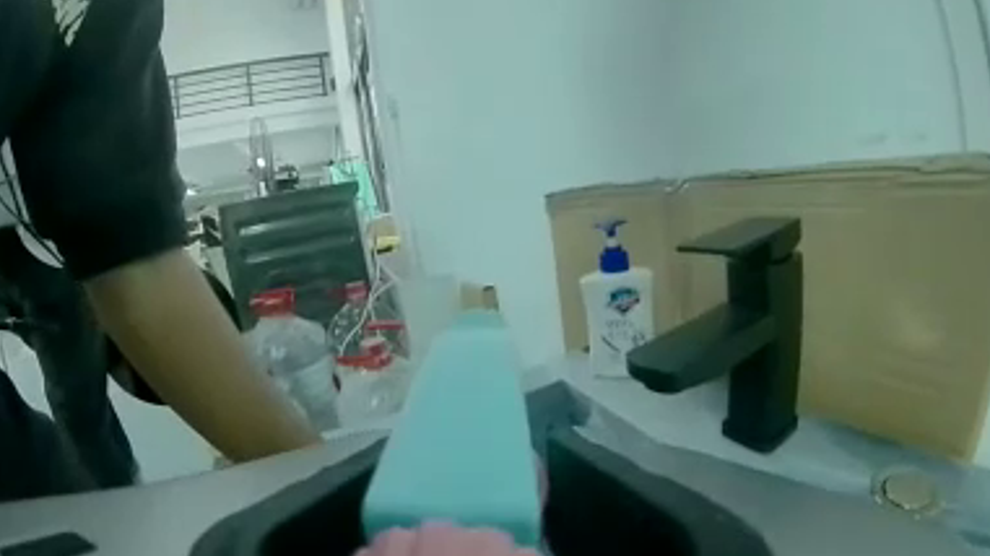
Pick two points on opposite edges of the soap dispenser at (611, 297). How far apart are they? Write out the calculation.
True size ~ 7.2 cm
Opposite edges: (584, 299), (651, 295)
Apparent size = sqrt((651 - 584)**2 + (299 - 295)**2) = 67 px
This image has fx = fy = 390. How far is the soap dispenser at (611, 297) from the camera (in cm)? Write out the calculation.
Depth = focal length * true size / apparent size = 390 * 7.2 / 67 = 41.9 cm
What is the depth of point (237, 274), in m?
1.162
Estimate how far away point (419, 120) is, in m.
1.420
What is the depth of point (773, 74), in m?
0.297
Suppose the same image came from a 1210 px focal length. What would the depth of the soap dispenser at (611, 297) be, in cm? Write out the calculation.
Depth = focal length * true size / apparent size = 1210 * 7.2 / 67 = 130.0 cm
